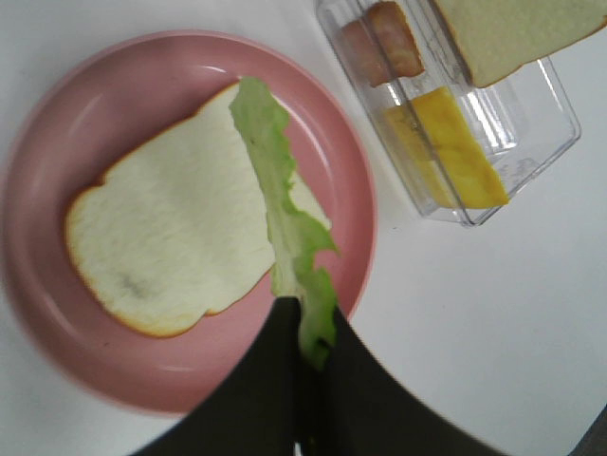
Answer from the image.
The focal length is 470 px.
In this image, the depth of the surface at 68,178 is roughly 25.2 centimeters.
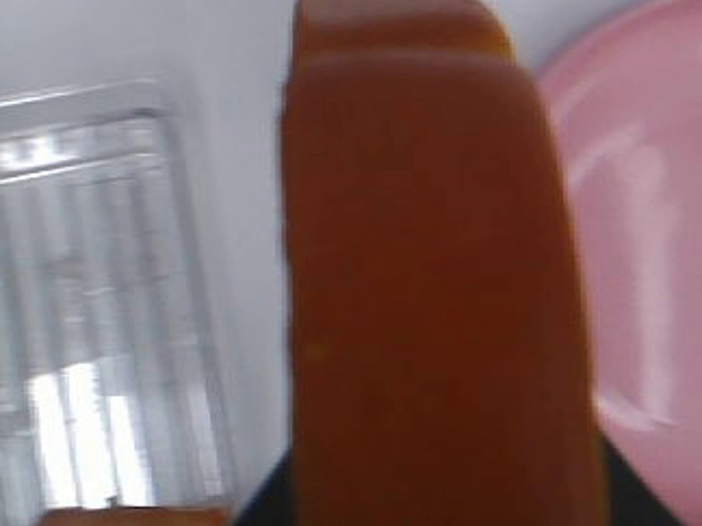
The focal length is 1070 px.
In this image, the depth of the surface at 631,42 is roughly 37.3 centimeters.
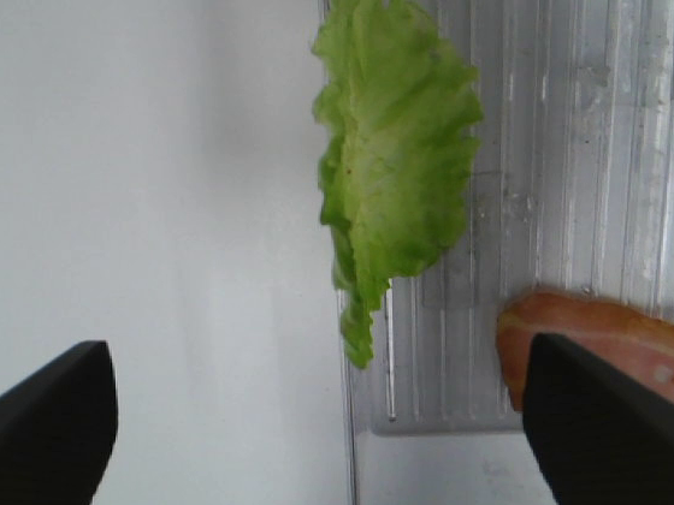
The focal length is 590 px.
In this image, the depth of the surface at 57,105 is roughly 21.2 centimeters.
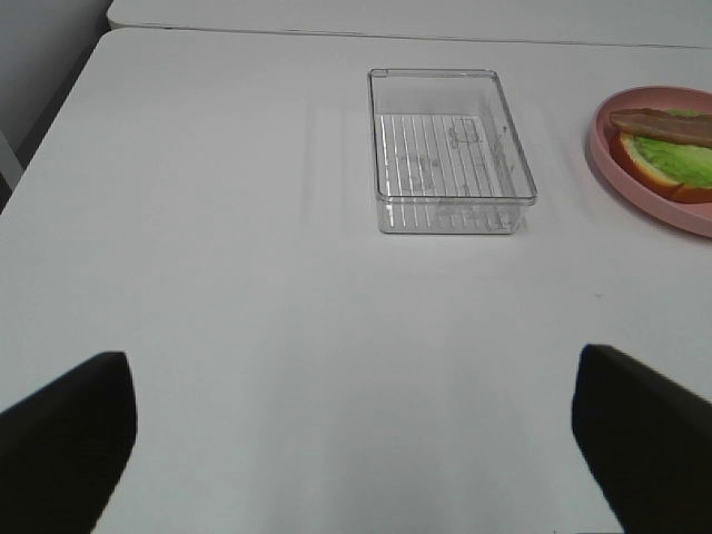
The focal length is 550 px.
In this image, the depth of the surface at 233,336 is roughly 40.3 centimeters.
